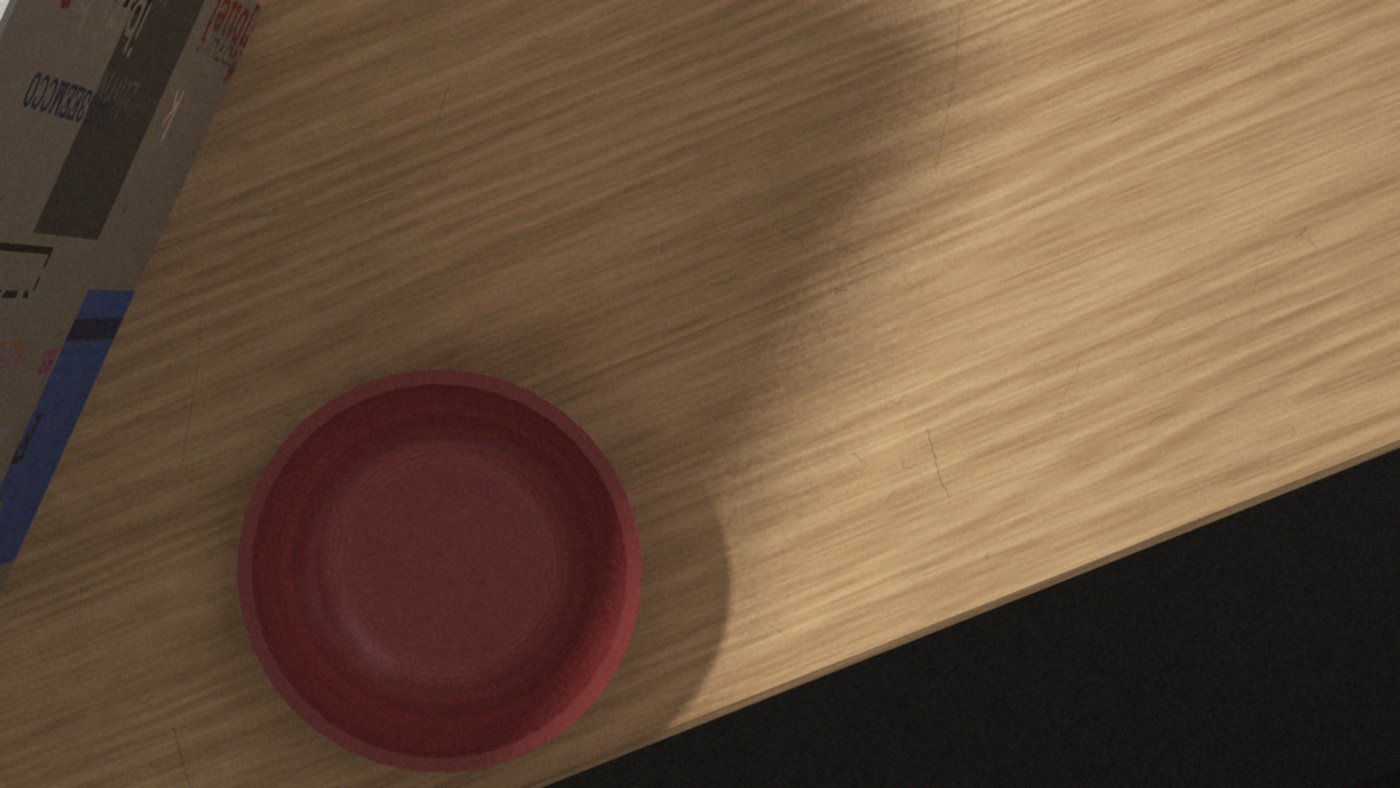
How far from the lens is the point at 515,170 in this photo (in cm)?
50.6

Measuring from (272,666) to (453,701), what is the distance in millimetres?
39

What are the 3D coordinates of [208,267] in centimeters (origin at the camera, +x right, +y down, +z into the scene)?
(-10.5, -2.7, 50.7)

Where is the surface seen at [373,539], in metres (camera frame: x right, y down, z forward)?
(-0.069, 0.031, 0.505)

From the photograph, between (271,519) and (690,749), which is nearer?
(271,519)

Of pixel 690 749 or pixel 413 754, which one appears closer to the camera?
pixel 413 754

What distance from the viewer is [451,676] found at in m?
0.505

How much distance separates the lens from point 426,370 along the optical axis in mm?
486

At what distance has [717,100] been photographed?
0.506m

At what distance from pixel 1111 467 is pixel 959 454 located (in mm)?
33

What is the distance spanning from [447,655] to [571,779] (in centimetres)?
63.3

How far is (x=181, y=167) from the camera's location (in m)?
0.497

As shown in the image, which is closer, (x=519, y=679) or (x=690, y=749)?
(x=519, y=679)

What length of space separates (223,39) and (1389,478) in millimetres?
772

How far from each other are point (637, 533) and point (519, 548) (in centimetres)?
3.1

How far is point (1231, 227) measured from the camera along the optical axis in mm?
506

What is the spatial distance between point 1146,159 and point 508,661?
6.78 inches

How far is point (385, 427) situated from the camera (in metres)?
0.498

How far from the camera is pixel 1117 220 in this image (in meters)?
0.506

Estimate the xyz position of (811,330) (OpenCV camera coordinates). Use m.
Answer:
(0.024, -0.014, 0.507)

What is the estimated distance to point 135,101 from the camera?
17.31 inches
